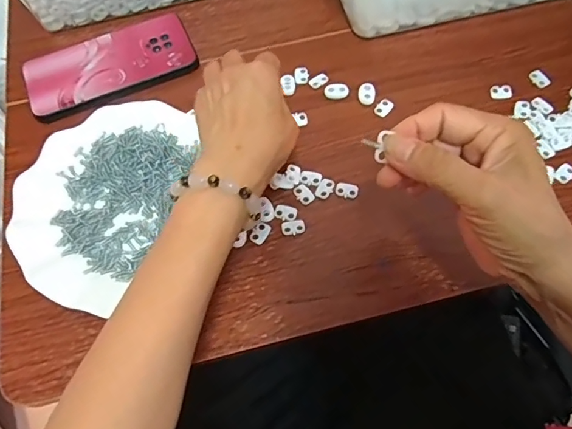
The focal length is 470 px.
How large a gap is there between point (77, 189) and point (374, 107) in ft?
0.904

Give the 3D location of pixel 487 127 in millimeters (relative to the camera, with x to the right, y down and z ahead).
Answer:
(116, -50, 270)

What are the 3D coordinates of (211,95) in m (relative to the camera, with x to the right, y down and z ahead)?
(-0.056, -0.089, 0.348)

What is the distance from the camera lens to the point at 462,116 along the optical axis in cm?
27.4

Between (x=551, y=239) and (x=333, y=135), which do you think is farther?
(x=333, y=135)

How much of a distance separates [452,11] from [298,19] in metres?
0.156

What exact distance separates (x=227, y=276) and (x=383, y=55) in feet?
0.875

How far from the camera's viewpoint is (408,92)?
0.441 m

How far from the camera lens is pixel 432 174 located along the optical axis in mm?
255

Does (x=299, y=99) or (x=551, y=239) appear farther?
(x=299, y=99)

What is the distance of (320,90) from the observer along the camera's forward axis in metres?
0.447

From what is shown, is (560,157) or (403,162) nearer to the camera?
(403,162)

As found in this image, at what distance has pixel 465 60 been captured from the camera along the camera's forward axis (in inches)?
18.13

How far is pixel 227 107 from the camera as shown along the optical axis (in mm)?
334

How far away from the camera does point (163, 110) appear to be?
0.417 metres

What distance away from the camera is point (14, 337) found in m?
0.355

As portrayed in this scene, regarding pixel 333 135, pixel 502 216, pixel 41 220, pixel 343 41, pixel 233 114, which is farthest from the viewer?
pixel 343 41

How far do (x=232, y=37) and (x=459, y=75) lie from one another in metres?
0.235

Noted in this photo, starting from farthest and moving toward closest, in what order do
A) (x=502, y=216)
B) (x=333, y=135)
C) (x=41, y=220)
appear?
(x=333, y=135) > (x=41, y=220) > (x=502, y=216)

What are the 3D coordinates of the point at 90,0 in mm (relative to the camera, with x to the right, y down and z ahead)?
(-197, -216, 472)

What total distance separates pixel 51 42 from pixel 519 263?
488 mm

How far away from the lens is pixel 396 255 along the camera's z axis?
1.239ft

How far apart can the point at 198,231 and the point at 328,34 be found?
11.52 inches
